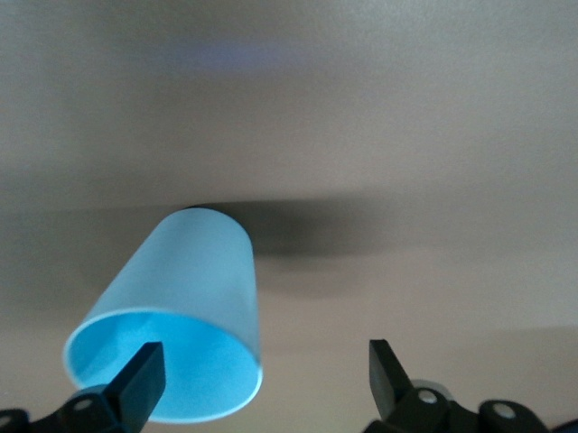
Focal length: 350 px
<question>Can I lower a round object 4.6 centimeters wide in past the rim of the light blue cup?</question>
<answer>Yes.</answer>
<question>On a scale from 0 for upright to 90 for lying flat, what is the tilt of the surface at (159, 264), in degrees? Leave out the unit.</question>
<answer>6</answer>
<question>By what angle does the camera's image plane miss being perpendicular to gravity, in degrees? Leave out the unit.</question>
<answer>33</answer>
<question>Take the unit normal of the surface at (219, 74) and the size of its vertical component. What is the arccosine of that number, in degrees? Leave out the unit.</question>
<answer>0</answer>
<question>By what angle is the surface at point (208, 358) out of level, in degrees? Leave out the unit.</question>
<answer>79</answer>
